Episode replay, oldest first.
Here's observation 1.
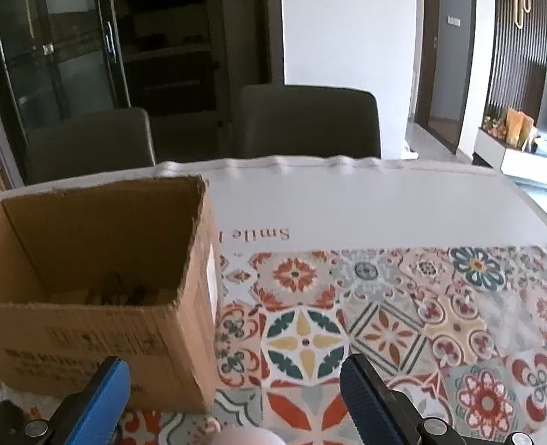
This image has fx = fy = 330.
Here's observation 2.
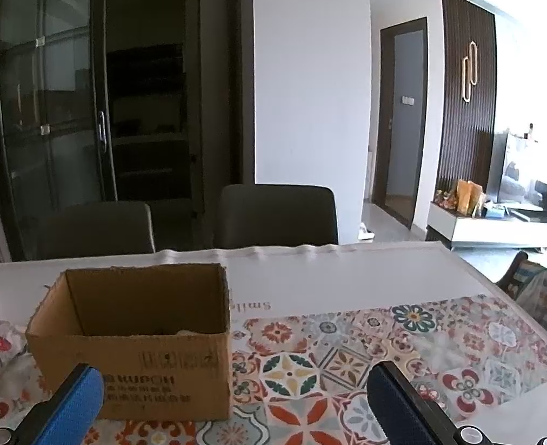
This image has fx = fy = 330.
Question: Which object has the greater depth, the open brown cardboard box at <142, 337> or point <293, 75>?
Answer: It would be point <293, 75>.

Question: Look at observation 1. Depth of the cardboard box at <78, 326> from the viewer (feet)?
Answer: The cardboard box at <78, 326> sits about 0.6 ft away.

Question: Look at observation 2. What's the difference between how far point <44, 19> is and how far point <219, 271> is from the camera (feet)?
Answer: Around 2.5 ft deeper.

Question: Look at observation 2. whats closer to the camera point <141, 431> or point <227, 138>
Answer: I'd say point <141, 431>.

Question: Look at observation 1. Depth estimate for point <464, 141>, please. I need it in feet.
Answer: I'd estimate 8.4 ft.

